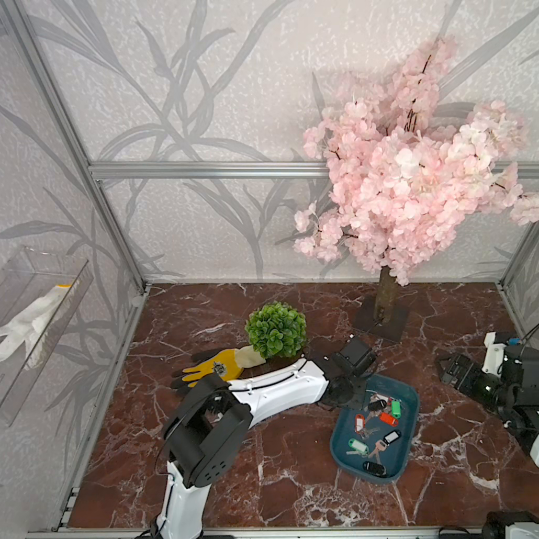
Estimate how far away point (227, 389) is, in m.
0.53
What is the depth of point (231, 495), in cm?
82.7
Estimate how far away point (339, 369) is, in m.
0.67
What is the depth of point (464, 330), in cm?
111.5
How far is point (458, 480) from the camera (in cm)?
84.9
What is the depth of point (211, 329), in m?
1.11
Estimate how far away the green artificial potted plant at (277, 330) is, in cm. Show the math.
Edges: (250, 343), (304, 316)
Real size ~ 15.0 cm
Size in the image = sqrt((304 - 250)**2 + (343 - 316)**2) = 60 px
Focal length ~ 390 px
Distance from the camera = focal length * real size / size in the image = 390 * 15.0 / 60 = 97.5 cm
